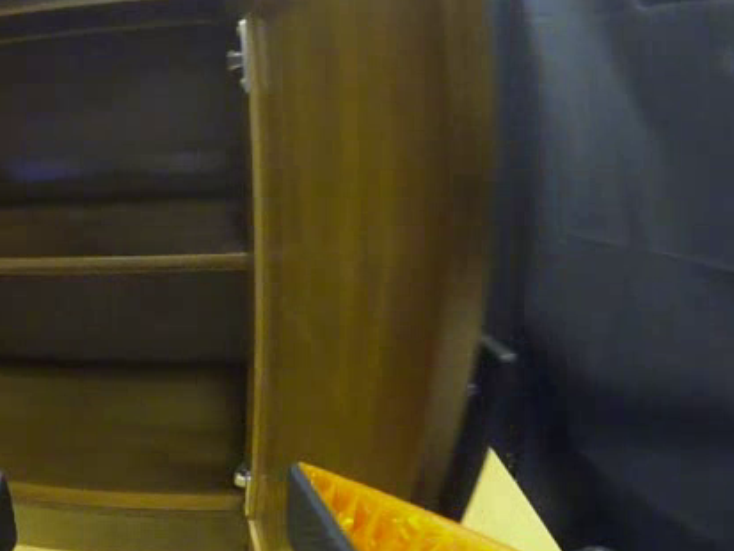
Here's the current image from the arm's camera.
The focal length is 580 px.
In this image, the depth of the surface at x=210, y=495 is roughly 12.5 centimetres.
Between the surface at x=89, y=89 and the surface at x=160, y=159, the distance is 3.5 centimetres.
The image puts the surface at x=114, y=349 at a depth of 18.9 centimetres.
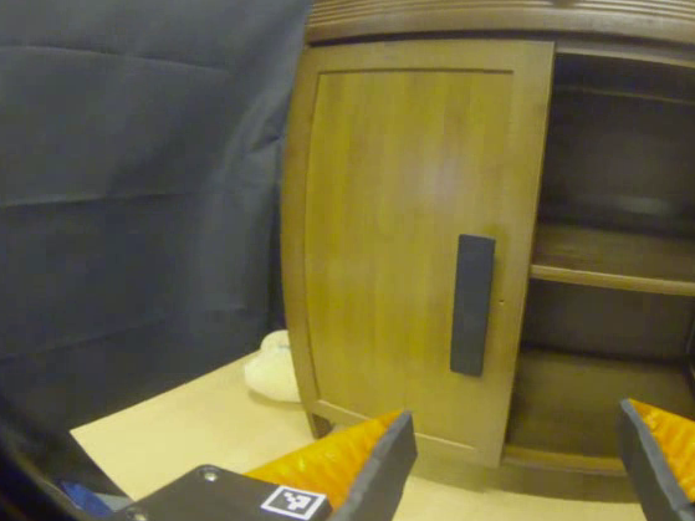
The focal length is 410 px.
In this image, the depth of the dark vertical handle at pixel x=471, y=305 is roughly 29.5 centimetres.
Between the dark vertical handle at pixel x=471, y=305 and the surface at x=417, y=77, the distance is 20.5 centimetres.
The image puts the surface at x=402, y=219 at a depth of 31.0 centimetres.
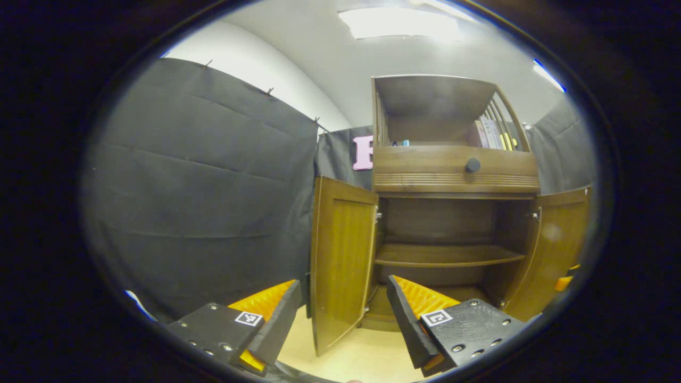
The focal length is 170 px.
In this image, the depth of the surface at x=335, y=142 is roughly 136.9 centimetres.
Between the surface at x=335, y=142 and the surface at x=425, y=309, the distance is 141.8 centimetres.
The image puts the surface at x=247, y=302 at a depth of 8.5 centimetres.
